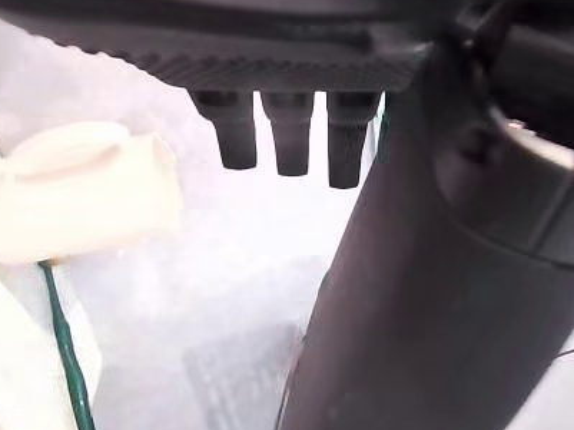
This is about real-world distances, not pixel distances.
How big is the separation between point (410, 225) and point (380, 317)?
0.02 meters

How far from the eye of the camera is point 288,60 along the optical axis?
2.58 inches

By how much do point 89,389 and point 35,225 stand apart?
0.630ft

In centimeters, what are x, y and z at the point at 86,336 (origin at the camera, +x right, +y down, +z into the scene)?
(-17.3, 10.5, 40.7)

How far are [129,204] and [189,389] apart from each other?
0.26 metres

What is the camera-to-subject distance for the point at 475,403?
84mm

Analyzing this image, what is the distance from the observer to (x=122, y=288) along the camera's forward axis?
0.40 m

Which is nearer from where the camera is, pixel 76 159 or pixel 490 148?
pixel 490 148

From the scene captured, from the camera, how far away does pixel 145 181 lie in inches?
10.80

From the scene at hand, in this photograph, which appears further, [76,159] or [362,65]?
[76,159]

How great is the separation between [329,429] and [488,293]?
6.2 cm

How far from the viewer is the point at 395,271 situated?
79mm

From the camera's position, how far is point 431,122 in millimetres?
63

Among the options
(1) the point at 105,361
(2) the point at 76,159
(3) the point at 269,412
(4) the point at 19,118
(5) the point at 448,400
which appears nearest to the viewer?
(5) the point at 448,400

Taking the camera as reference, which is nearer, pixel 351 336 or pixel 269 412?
pixel 351 336

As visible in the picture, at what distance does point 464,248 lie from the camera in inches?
2.60

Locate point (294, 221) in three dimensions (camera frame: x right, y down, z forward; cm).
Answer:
(0.6, 0.6, 38.3)

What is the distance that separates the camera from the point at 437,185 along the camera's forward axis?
0.07 metres

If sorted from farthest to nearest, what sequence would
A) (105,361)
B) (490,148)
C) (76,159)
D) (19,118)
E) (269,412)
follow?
(269,412)
(105,361)
(19,118)
(76,159)
(490,148)

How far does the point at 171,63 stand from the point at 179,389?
44.8cm

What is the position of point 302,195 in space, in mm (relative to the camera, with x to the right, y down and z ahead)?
(14, -17, 372)

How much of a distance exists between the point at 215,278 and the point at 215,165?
11.0cm

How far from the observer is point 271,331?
1.449 feet
